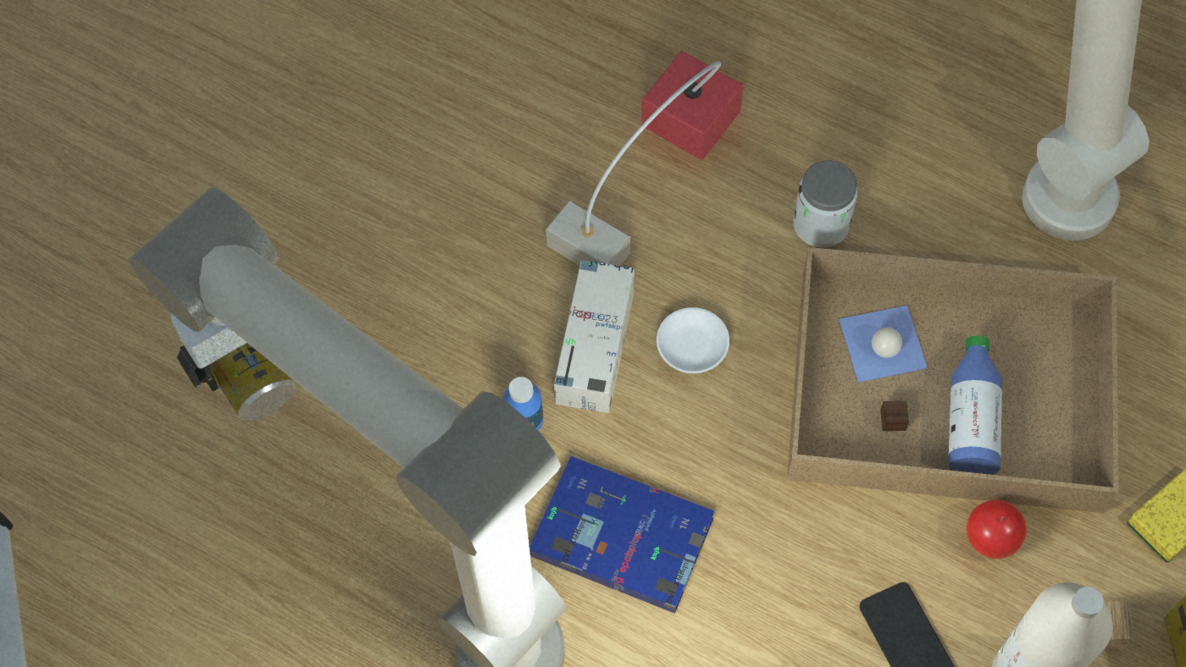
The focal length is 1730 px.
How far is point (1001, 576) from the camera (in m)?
2.151
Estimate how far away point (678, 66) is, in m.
2.404
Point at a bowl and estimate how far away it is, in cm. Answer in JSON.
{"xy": [693, 340], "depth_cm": 229.5}
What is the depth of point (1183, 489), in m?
2.164
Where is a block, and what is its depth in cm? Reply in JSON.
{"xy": [895, 416], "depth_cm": 221.1}
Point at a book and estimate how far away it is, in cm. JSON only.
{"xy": [622, 534], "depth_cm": 215.5}
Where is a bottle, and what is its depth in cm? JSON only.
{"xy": [976, 411], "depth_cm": 217.5}
